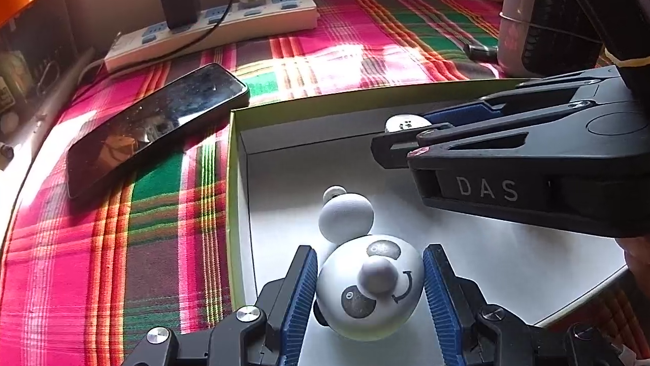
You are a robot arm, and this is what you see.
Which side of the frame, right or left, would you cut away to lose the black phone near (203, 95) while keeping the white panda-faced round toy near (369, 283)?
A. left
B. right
A
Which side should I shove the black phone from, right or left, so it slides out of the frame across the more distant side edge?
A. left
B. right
A
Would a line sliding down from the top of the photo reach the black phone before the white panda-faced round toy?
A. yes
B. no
A
